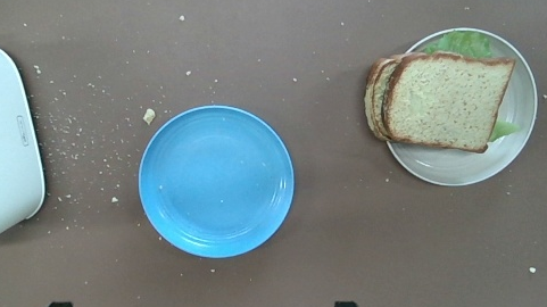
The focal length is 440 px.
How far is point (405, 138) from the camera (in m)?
0.517
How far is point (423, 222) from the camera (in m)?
0.591
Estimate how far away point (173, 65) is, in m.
0.564
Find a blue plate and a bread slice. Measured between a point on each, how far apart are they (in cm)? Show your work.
Blue plate: at (215, 173), depth ≈ 57.7 cm
Bread slice: at (442, 97), depth ≈ 50.1 cm
Gap across the image ≈ 27.9 cm
Depth gap = 57.7 - 50.1 = 7.6 cm
Distance = sqrt(gap across the image^2 + depth gap^2) = sqrt(27.9^2 + 7.6^2) = 28.9 cm
